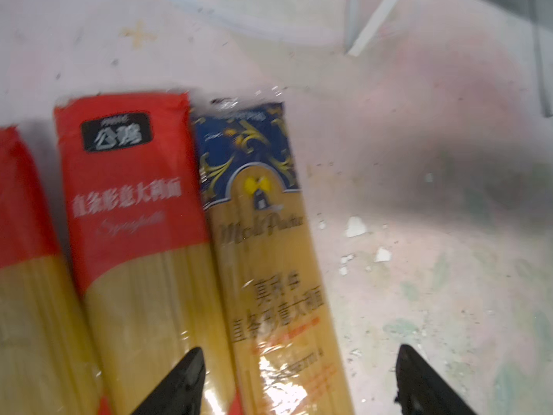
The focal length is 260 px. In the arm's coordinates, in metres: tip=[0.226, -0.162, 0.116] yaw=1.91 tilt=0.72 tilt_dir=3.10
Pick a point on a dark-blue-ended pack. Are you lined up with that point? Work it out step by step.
Dark-blue-ended pack: pixel (266, 254)
Where the gripper would land if it went straight down: (257, 316)
Gap right in the picture ≈ 0.004 m
Gap up in the picture ≈ 0.037 m
Picture right, in the arm's axes = (cos(yaw), sin(yaw)) = (cos(1.91), sin(1.91)) = (-0.333, 0.943)
Picture up, in the arm's axes = (-sin(yaw), cos(yaw)) = (-0.943, -0.333)
Move = gap right · picture right + gap up · picture up = 0.004 · (-0.333, 0.943) + 0.037 · (-0.943, -0.333) = (-0.036, -0.009) m
Target = tip + move = (0.226, -0.162) + (-0.036, -0.009) = (0.190, -0.171) m
Distance to move = √((-0.036)² + (-0.009)²) = 0.037 m
Lined up (within 0.02 m)? 0.037 ≥ 0.02, so no
